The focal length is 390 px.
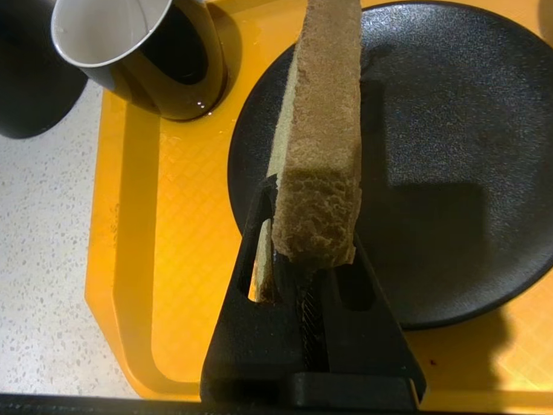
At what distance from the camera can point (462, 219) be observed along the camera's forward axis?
0.217 meters

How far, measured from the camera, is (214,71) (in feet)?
0.884

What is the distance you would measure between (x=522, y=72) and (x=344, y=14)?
0.162 metres

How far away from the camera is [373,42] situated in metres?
0.259

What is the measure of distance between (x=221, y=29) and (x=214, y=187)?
133 millimetres

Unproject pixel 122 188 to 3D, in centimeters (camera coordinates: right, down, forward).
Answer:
(-11.1, -1.4, 27.6)

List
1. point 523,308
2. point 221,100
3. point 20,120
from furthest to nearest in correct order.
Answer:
1. point 20,120
2. point 221,100
3. point 523,308

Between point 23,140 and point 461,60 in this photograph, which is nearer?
point 461,60

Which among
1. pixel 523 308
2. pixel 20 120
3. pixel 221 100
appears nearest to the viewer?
pixel 523 308

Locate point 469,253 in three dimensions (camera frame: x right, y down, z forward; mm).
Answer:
(102, 24, 210)

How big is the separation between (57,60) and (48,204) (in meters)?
0.124

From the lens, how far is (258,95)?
269 mm

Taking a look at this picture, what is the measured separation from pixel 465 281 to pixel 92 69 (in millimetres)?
236

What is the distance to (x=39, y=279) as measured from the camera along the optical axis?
12.28 inches

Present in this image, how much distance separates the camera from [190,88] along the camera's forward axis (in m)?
0.262

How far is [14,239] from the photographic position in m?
0.331

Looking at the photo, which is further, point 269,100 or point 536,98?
point 269,100

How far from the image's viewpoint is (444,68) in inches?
9.51

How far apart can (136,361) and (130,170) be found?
0.441ft

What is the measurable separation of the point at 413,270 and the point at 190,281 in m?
0.146

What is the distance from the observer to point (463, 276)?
207 mm

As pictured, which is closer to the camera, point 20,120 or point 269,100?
point 269,100

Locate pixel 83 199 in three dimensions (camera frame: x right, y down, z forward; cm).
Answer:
(-16.2, -0.7, 31.8)
